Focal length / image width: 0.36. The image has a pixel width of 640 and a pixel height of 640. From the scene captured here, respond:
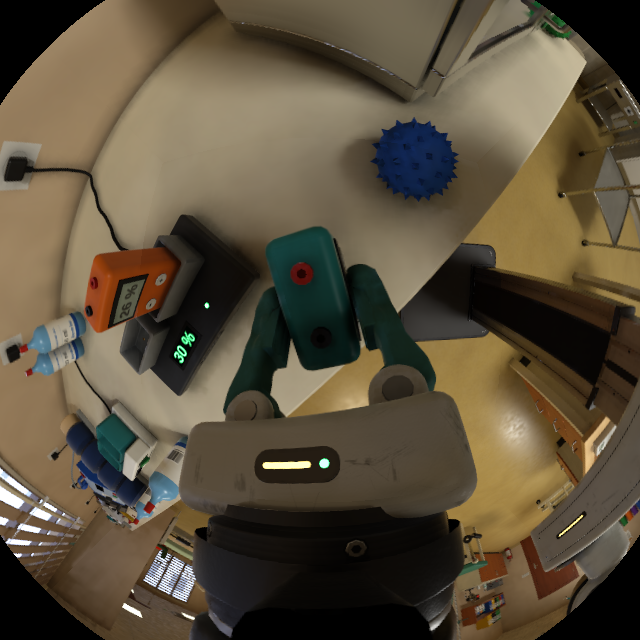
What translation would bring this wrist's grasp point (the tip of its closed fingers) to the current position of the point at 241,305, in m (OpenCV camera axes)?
(-0.089, -0.003, 0.132)

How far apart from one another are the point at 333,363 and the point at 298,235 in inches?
2.27

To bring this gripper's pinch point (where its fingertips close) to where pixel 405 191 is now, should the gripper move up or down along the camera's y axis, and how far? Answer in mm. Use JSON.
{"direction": "up", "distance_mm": 89}

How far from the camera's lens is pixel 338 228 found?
218 millimetres

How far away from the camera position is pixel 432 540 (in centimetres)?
2.6

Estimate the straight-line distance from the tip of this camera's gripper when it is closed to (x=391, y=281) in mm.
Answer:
131

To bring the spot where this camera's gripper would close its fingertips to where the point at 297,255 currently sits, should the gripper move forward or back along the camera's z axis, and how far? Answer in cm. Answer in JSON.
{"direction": "back", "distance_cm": 3.1}

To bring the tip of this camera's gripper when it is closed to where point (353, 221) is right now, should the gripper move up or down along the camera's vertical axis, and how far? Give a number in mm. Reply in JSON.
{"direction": "up", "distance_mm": 84}

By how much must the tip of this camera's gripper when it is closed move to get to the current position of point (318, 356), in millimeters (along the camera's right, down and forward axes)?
(0, 30, -19)

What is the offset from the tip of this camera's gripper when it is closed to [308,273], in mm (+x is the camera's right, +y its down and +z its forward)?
(-4, -4, -33)

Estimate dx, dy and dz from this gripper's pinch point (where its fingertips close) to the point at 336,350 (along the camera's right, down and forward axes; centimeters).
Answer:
(0.7, 2.7, -2.1)

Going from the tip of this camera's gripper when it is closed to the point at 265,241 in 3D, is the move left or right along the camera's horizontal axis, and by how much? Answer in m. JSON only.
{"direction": "left", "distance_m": 0.057}

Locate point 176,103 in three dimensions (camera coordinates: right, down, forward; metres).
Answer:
(-0.202, -0.305, 0.178)

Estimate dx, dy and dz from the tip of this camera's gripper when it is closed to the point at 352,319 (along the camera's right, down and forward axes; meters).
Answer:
(0.014, 0.014, -0.022)

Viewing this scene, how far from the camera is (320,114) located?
0.592 ft

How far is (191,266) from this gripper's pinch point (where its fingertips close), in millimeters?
151

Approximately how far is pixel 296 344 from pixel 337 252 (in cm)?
4.5

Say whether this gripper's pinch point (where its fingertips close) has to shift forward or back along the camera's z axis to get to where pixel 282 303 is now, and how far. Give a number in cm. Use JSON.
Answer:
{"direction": "back", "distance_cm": 2.3}

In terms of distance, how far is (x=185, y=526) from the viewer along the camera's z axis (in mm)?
2776

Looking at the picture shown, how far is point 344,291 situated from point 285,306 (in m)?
0.03
